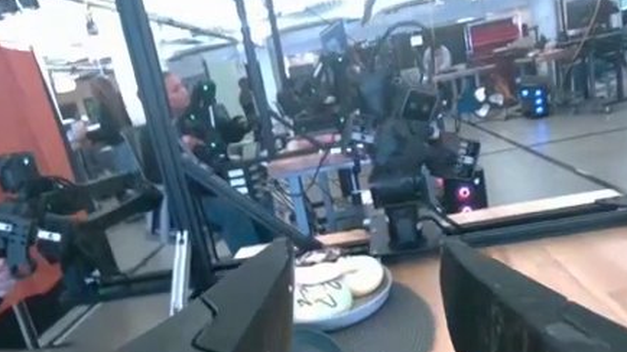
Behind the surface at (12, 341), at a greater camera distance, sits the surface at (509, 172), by 1.01 m.
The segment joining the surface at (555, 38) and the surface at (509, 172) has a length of 1.87 m.
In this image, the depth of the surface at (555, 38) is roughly 4.50 m.
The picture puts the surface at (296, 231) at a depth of 0.79 m.
